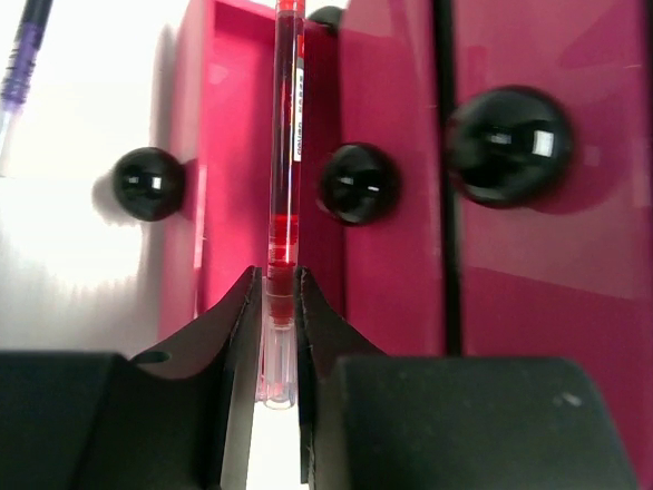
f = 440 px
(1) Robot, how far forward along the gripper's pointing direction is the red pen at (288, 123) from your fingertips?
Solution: 2.8 centimetres.
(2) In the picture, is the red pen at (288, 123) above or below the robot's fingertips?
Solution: Above.
